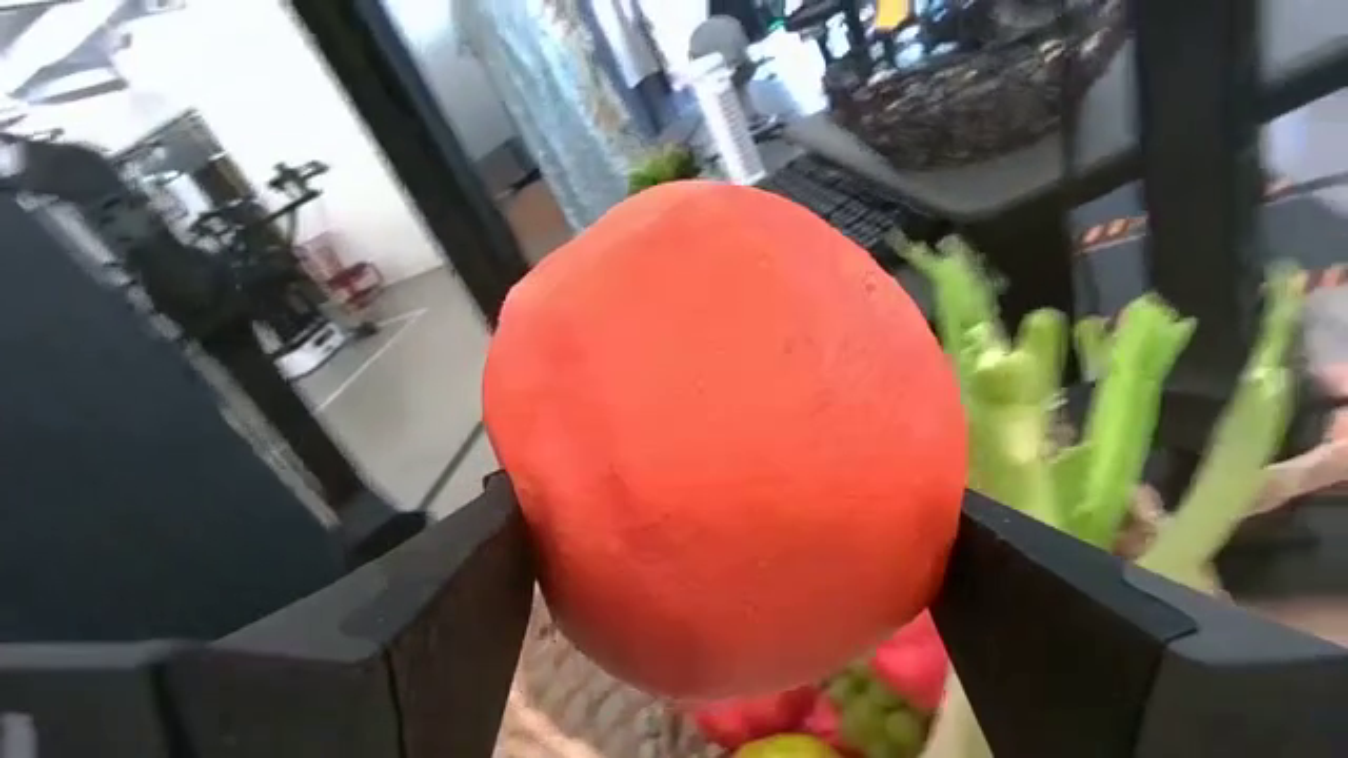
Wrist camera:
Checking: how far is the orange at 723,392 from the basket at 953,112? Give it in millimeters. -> My estimate is 725 millimeters.
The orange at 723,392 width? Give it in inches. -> About 2 inches, judging by the image.
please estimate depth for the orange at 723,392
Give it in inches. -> About 3 inches.
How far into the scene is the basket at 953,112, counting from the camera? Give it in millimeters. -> Estimated at 684 millimeters.
